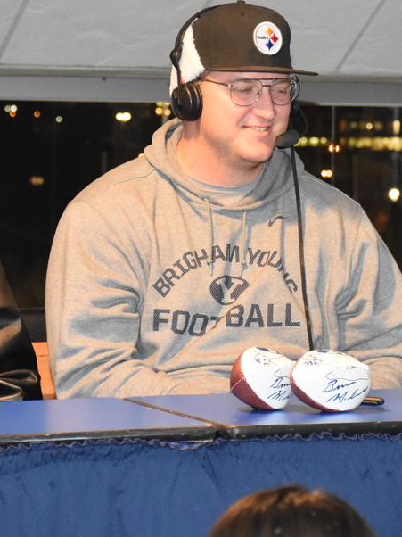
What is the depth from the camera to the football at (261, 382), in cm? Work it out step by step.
Opposite edges: (230, 378), (289, 378)
Physical size across the line of sight ≈ 9.2 cm
Size in pixels = 289 − 230 = 59 px
Focal length ≈ 2560 px
Distance = focal length × physical size / size in pixels = 2560 × 9.2 / 59 = 399.2 cm
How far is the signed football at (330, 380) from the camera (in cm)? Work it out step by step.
Opposite edges: (290, 380), (371, 380)
Physical size across the line of sight ≈ 12.3 cm
Size in pixels = 371 − 290 = 81 px
Distance = focal length × physical size / size in pixels = 2560 × 12.3 / 81 = 388.7 cm
